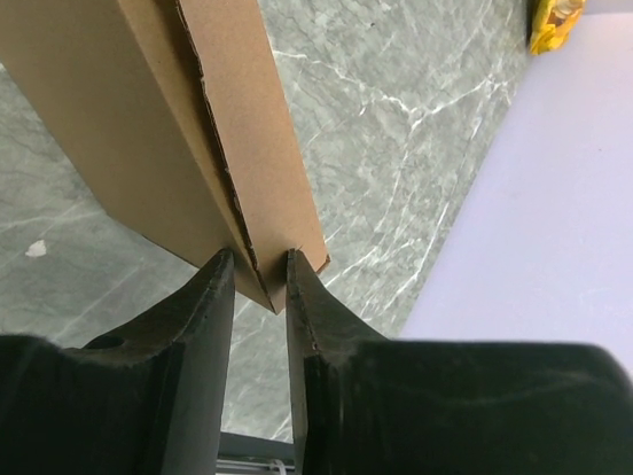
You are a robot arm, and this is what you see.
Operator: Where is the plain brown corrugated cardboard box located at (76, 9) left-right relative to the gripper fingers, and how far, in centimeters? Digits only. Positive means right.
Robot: -4.3
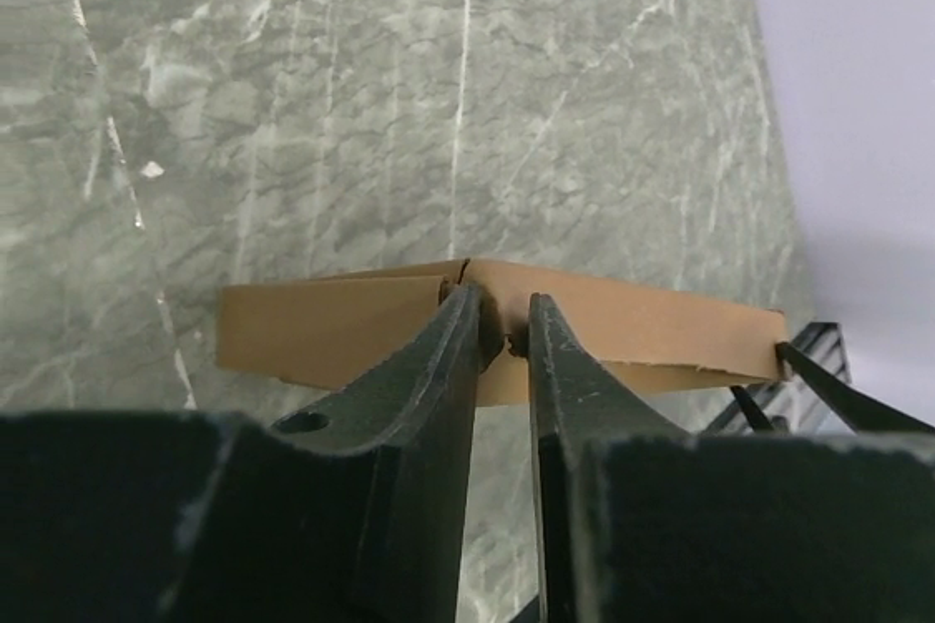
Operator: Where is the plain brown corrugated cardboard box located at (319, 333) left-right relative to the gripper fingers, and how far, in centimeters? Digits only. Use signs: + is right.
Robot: -5.8
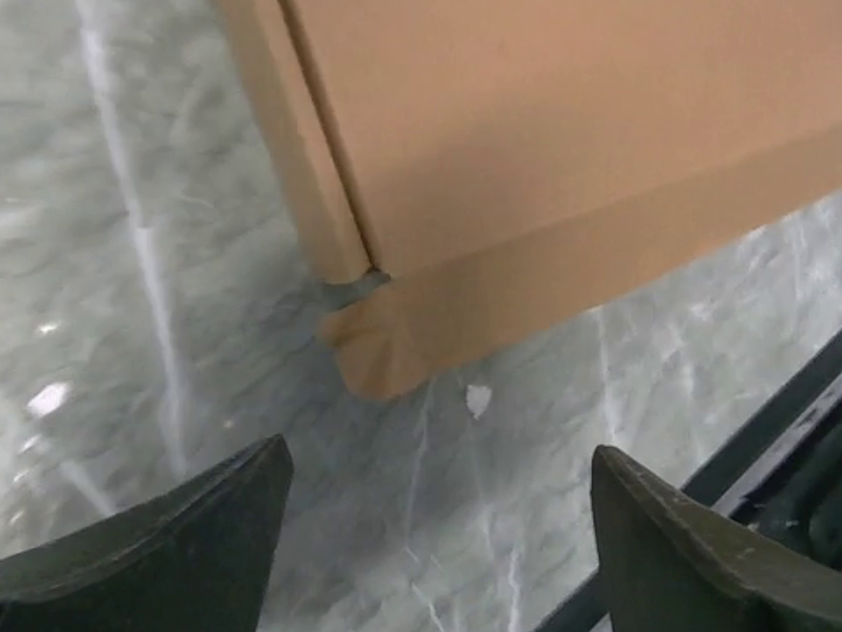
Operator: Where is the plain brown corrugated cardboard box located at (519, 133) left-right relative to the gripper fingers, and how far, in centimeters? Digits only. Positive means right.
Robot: 1.8
